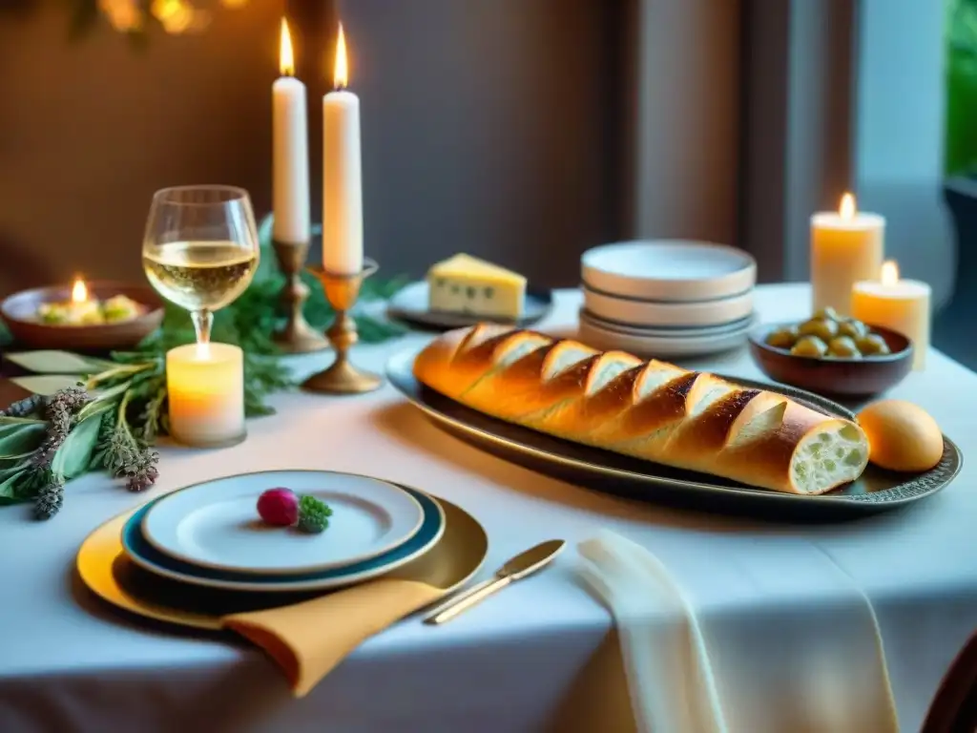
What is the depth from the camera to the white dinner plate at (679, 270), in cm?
171.0
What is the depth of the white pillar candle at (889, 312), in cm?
153.6
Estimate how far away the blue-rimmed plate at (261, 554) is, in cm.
88.7
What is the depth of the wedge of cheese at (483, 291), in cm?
179.3
